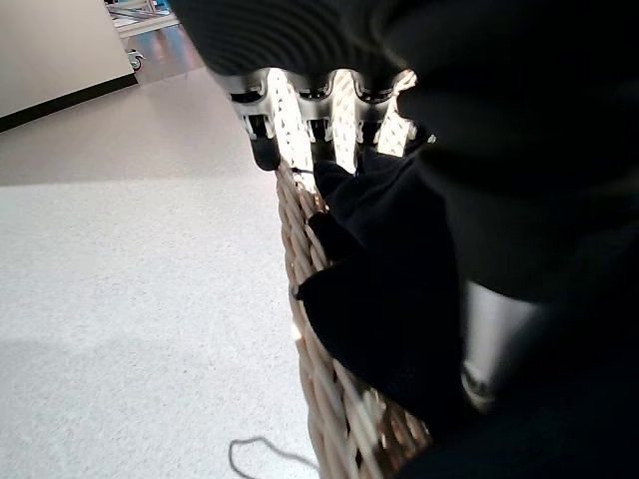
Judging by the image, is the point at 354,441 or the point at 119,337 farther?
the point at 119,337

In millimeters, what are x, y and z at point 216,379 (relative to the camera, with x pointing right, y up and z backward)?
(-205, -228, -583)

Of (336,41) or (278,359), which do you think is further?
(278,359)

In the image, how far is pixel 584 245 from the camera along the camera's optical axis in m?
0.05

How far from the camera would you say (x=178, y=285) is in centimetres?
74.6

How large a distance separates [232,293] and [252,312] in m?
0.08

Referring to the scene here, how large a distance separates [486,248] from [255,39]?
7.0cm

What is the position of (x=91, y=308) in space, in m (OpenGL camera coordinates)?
(-0.545, -0.119, -0.728)

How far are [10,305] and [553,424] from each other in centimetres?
107.9

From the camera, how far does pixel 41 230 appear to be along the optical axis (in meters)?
0.93

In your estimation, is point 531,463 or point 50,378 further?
point 50,378

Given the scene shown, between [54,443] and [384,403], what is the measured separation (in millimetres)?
698

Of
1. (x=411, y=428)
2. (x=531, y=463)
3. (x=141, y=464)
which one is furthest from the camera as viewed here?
(x=141, y=464)

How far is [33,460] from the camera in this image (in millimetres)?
516

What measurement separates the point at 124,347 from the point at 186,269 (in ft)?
0.70

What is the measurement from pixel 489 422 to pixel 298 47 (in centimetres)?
10.0

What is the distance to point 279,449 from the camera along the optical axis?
493mm

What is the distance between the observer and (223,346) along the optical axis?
0.63 metres

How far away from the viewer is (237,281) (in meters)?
0.74

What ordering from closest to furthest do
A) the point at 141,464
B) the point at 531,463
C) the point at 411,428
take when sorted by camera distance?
the point at 531,463
the point at 411,428
the point at 141,464

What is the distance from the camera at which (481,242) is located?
6.0cm

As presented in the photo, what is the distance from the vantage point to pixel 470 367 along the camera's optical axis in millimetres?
79

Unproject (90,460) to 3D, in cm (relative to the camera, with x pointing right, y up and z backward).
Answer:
(-38.6, -33.3, -51.0)
